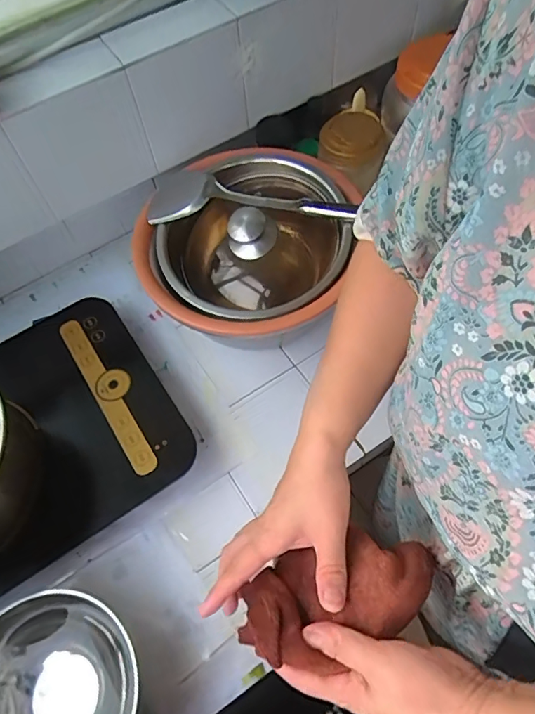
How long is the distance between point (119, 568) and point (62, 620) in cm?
7.6

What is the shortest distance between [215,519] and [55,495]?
0.214 meters

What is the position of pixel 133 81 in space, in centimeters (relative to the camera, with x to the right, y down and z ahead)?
(-16.0, -32.9, 59.9)

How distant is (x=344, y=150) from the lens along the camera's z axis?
2.199ft

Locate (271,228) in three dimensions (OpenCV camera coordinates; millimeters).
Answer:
(5, -159, 615)

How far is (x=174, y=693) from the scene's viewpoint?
50.1cm

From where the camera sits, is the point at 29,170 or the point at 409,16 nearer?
the point at 29,170

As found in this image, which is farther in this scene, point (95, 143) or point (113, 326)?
point (113, 326)

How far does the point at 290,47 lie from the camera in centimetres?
65.8

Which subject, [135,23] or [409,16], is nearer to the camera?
[135,23]

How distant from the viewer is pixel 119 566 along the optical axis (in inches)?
22.08

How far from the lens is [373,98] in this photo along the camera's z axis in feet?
2.689

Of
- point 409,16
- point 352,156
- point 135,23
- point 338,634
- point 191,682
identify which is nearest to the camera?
point 338,634

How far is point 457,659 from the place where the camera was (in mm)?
335

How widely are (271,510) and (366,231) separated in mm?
241

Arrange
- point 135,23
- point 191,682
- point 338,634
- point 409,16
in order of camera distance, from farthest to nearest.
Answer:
point 409,16 > point 135,23 > point 191,682 > point 338,634

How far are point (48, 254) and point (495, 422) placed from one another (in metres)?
0.671

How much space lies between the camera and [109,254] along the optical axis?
2.673 ft

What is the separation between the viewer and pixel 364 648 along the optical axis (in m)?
0.321

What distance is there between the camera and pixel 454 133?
275 mm

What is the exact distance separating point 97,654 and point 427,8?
3.087ft

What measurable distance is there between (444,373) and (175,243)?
442 mm

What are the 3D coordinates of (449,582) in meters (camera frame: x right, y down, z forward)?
(0.152, 0.188, 0.417)
